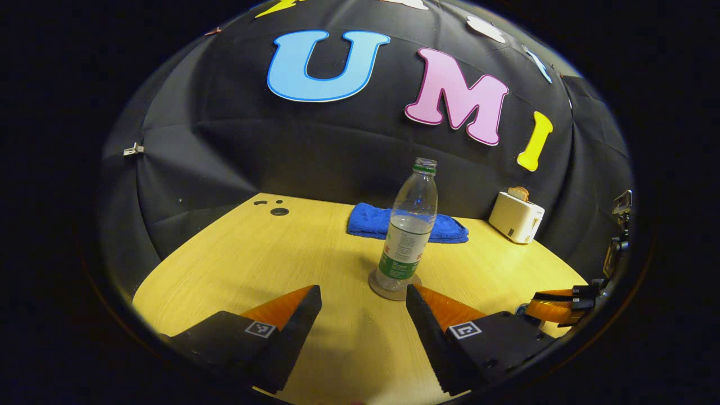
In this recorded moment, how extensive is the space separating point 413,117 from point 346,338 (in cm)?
51.0

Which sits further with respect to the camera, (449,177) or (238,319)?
(449,177)

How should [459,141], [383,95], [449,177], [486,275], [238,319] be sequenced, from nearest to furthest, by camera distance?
1. [238,319]
2. [486,275]
3. [383,95]
4. [459,141]
5. [449,177]

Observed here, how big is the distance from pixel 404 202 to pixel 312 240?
22.8 centimetres

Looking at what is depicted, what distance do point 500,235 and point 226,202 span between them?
3.100 feet

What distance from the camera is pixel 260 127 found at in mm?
381

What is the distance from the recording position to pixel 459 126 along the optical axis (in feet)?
1.342

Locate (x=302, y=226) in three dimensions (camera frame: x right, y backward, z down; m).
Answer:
(-0.140, -0.396, 0.052)

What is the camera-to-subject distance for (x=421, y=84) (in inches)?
13.75

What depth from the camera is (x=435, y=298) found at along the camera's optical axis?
0.368 feet

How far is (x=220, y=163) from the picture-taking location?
0.405 metres

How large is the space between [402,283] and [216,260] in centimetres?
31.6

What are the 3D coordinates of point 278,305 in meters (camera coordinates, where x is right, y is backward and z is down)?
(-0.060, -0.100, 0.079)

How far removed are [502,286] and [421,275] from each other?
0.189 meters

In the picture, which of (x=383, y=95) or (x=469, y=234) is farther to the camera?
(x=469, y=234)

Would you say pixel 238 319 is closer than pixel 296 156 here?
Yes

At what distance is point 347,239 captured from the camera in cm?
38.0

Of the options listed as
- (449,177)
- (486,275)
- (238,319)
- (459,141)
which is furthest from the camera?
(449,177)

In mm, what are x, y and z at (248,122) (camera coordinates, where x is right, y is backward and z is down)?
(-312, -366, -254)

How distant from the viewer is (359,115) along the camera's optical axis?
15.45 inches

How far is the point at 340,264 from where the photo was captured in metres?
0.297

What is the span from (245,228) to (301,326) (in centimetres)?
34.0

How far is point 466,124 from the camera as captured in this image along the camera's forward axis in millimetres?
408
